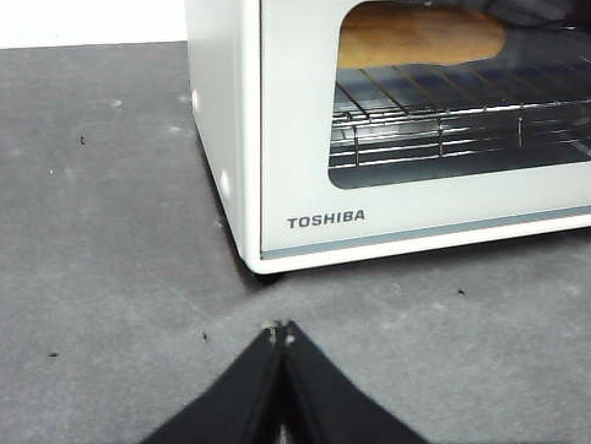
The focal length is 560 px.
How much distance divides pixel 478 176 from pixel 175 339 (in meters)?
0.176

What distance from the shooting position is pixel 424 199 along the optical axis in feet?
0.951

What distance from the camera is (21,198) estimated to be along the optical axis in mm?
380

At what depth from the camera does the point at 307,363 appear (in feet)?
0.346

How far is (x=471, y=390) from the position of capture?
0.856 ft

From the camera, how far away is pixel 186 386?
254 mm

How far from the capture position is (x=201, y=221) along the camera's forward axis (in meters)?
0.366

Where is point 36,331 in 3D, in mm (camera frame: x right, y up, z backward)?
(-131, -55, -278)

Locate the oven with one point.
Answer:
(369,195)

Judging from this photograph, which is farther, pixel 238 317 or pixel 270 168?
pixel 238 317

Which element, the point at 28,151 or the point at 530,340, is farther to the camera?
the point at 28,151

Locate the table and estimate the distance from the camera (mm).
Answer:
(41, 265), 321 mm

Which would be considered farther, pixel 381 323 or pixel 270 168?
pixel 381 323

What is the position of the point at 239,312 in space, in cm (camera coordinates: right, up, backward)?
(-3.0, -4.8, -29.7)

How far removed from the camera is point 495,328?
0.295 metres

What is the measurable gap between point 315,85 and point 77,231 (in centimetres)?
19.7

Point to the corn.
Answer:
(421, 36)

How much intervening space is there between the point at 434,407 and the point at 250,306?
4.19 inches

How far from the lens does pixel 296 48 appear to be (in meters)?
0.223

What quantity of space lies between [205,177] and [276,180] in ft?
0.550
